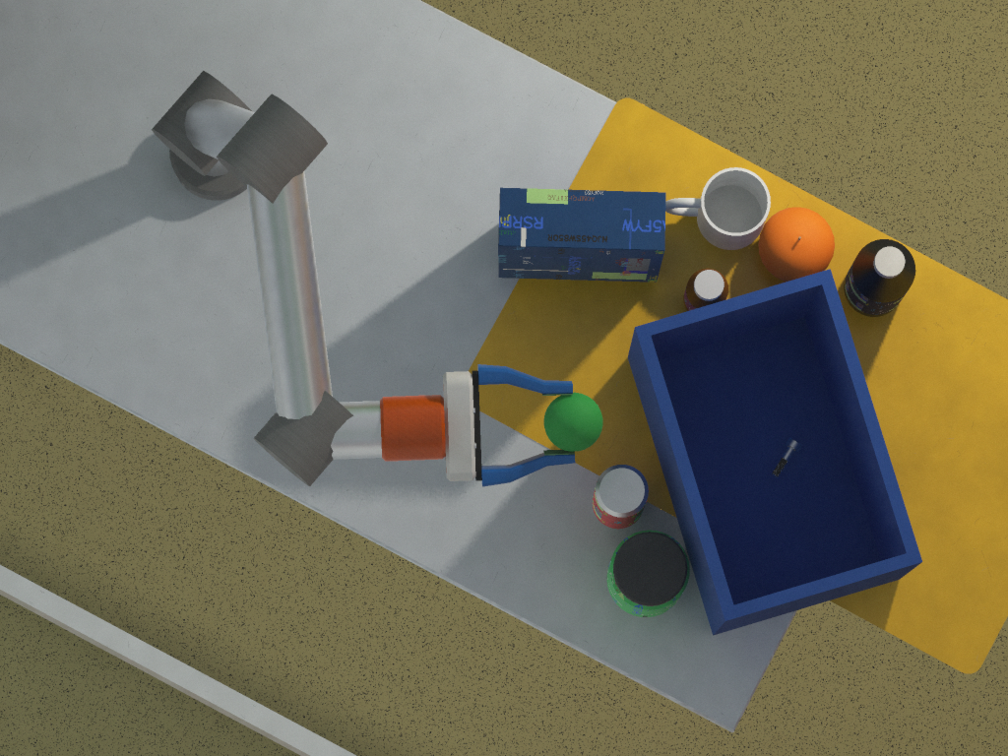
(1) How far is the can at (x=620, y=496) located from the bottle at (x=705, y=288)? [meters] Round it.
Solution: 0.2
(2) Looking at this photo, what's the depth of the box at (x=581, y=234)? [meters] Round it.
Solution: 3.8
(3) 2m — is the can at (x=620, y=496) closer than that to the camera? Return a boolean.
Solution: False
